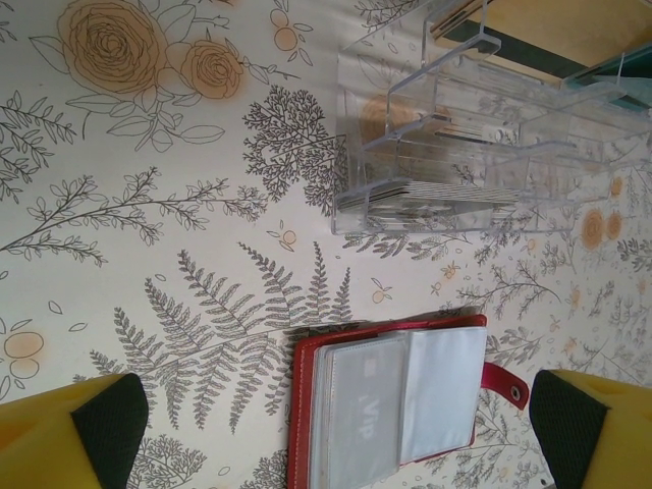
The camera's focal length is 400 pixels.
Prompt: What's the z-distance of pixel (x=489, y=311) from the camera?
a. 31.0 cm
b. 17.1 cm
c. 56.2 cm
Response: a. 31.0 cm

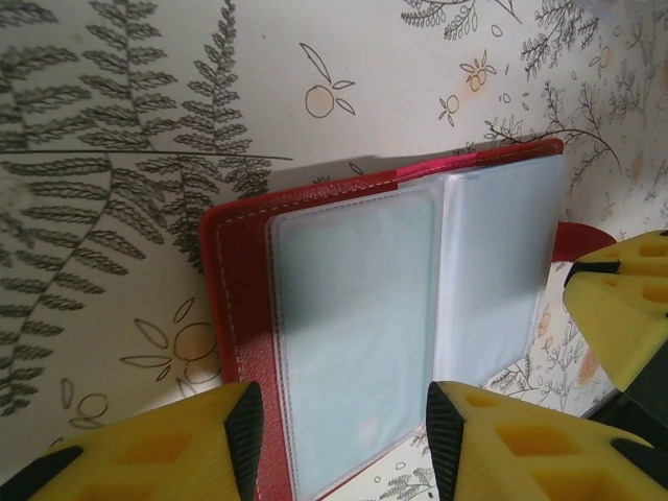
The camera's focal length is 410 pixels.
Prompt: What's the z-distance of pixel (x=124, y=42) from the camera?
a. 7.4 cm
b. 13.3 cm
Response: a. 7.4 cm

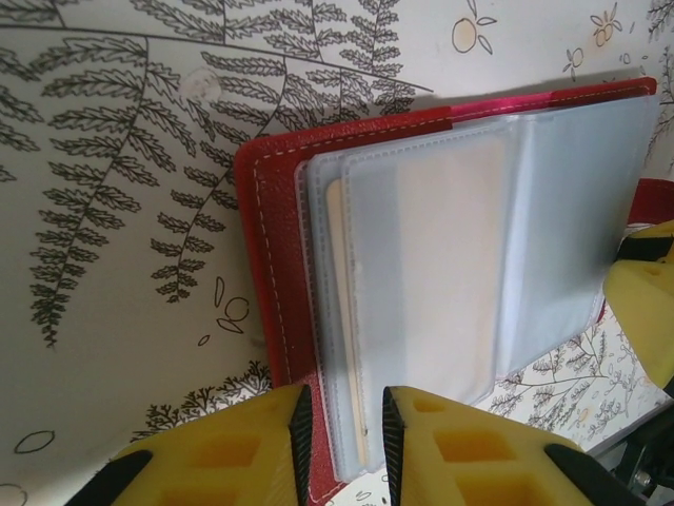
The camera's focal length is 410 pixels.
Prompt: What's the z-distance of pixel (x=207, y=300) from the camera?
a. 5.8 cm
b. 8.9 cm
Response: b. 8.9 cm

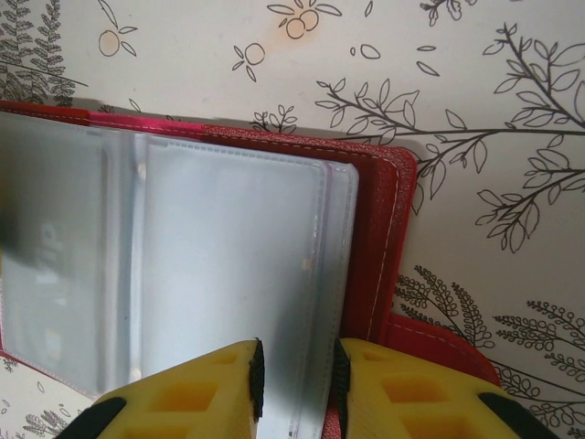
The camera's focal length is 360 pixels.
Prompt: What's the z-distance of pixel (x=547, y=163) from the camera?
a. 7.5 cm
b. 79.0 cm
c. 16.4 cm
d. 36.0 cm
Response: a. 7.5 cm

